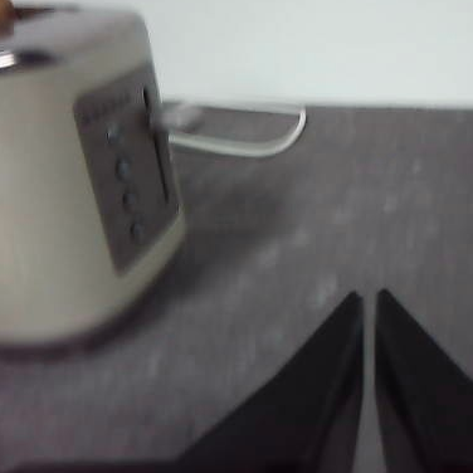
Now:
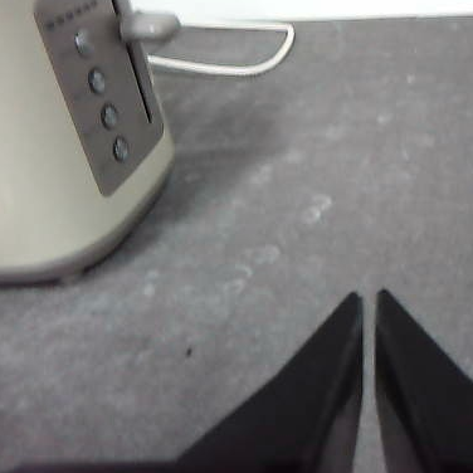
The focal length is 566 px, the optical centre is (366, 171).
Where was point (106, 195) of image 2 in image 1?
[120, 275]
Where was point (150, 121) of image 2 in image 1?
[167, 203]
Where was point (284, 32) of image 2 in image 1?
[297, 116]
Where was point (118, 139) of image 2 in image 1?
[137, 221]
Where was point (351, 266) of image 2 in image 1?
hidden
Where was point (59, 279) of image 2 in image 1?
[66, 352]
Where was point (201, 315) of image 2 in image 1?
[204, 396]
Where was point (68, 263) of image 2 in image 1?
[77, 336]
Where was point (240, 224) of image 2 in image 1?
[247, 305]
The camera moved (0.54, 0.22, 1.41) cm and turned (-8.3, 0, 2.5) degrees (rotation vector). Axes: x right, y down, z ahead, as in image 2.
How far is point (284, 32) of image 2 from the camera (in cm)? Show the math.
Same point in image 1: (297, 116)
Lens distortion: small
Without the rotation = (297, 116) rotated by (8.3, 0, -2.5) degrees = (291, 35)
Shift in x = 291 - 284 = 7 px, too small to triangulate
Depth by eye ≈ 68.7 cm
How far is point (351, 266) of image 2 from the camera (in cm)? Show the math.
Same point in image 1: hidden, so can't triangulate
Depth by eye ≈ 32.3 cm
